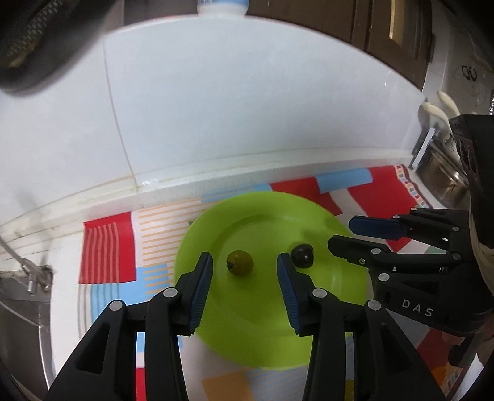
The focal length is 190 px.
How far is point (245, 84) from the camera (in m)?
0.180
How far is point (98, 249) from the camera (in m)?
0.191
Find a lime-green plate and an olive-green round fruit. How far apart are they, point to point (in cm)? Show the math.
Lime-green plate: pixel (244, 323), depth ≈ 15.9 cm
Olive-green round fruit: pixel (239, 261), depth ≈ 18.5 cm
Difference across the image ≈ 5.9 cm
Depth difference = 18.5 - 15.9 = 2.6 cm
Total distance = √(difference across the image² + depth difference²) = √(5.9² + 2.6²) = 6.4 cm
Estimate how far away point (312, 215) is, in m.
0.244
